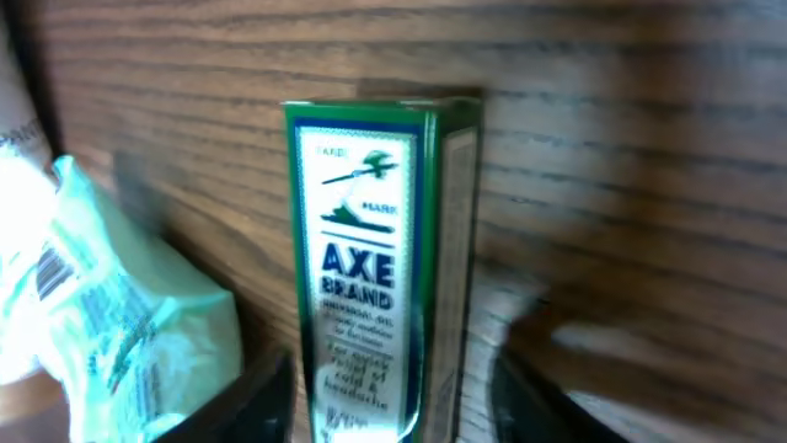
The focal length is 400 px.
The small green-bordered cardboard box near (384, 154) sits 54 mm from the gripper's fingertips.
